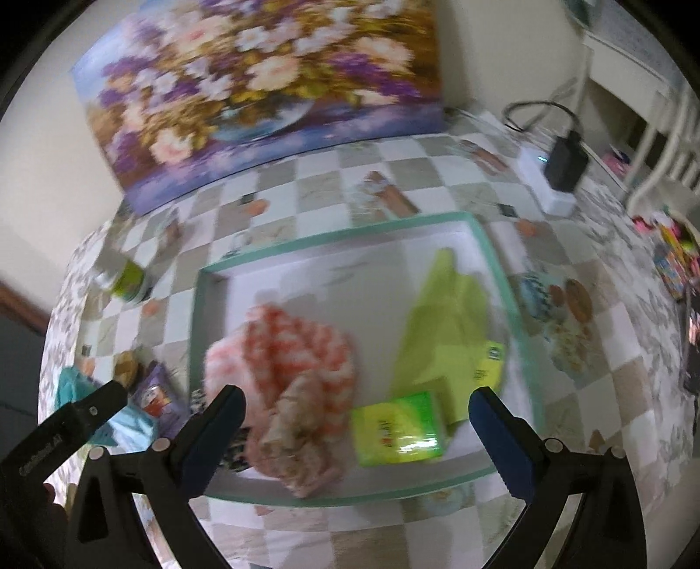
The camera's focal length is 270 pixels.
Camera-to-pink-and-white fluffy cloth near 298,346 range? In mm, please. Number only. 203
What distance separates the green tissue pack near 398,431 from the camera? In mm, please. Number only. 163
Give me the depth of the green cloth near 442,328. In mm, please. Number only. 201
Checking: how far is the teal-rimmed white tray near 343,235 from my camera right now? In mm, please. Number only. 251
From the camera, how far is the flower painting near 263,88? In mm, please. Number only. 268
Can you tell how far the spot at pixel 371,443 is from the camera? In mm, please. Number only. 170
quick check: the spot at pixel 213,179 or the spot at pixel 291,404 closer to cam? spot at pixel 291,404
